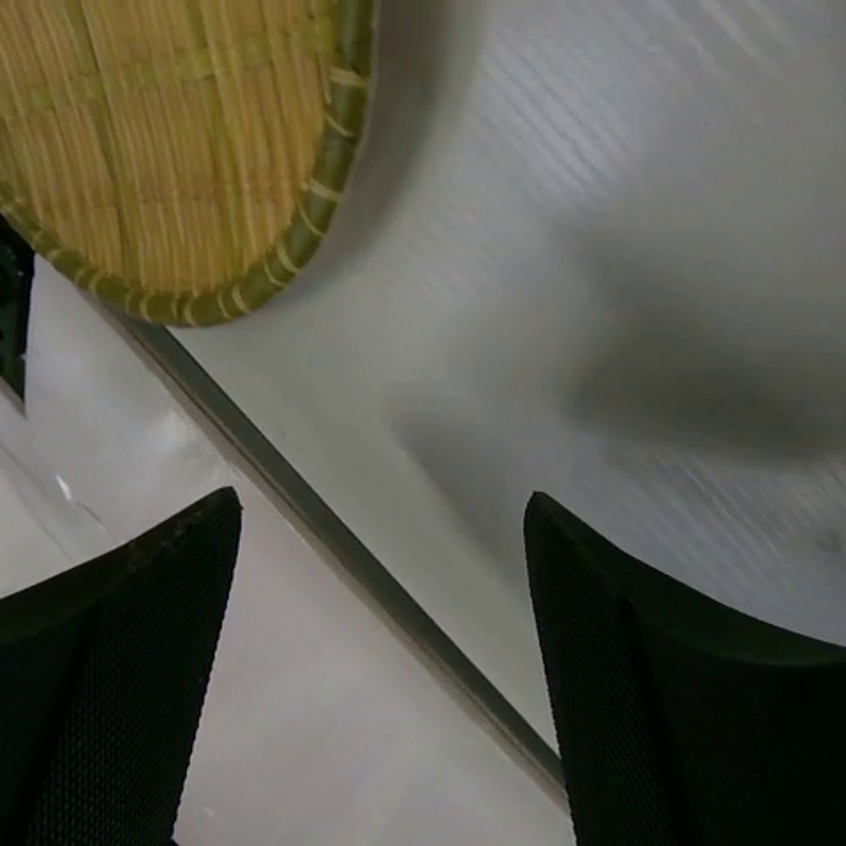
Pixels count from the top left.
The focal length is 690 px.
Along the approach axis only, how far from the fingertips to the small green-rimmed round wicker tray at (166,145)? 8.2 cm.
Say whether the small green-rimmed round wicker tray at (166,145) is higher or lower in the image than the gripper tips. The small green-rimmed round wicker tray at (166,145) is higher in the image.
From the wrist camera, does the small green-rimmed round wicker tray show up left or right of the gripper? The small green-rimmed round wicker tray? left.
